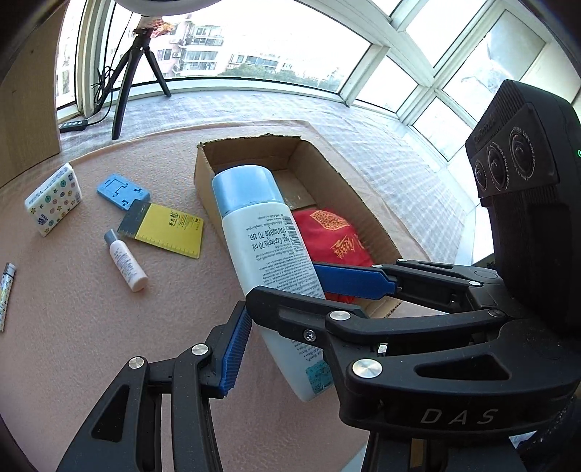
Q: Checking: how far is the spot at pixel x=123, y=254 from my camera right now (cm)? Return JSON.
A: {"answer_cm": 16.6}
Q: How far off is the spot at pixel x=407, y=114 from whoever took this picture (cm)? Return JSON.
A: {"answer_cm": 114.0}
Q: Depth ordering question: the spot at pixel x=159, y=269 in front of the spot at pixel x=282, y=211 relative to the camera? Return JSON.
A: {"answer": false}
Q: Along the viewing direction, how far away is the spot at pixel x=457, y=118 (cm)? Return JSON.
A: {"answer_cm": 96.4}
